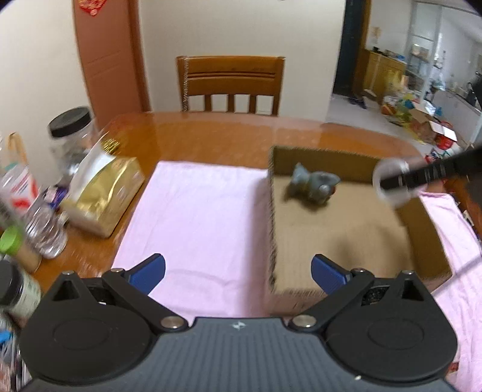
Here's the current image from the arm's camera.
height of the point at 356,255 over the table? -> 20 mm.
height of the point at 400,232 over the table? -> 22 mm.
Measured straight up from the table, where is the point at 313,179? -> 58 mm.
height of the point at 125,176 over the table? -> 48 mm.
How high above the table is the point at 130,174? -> 42 mm.
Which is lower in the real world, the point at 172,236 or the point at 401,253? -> The point at 172,236.
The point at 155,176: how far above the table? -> 0 mm.
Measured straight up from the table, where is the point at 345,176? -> 25 mm.
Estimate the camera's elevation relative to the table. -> 268 mm.
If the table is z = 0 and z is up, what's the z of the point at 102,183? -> 61 mm.
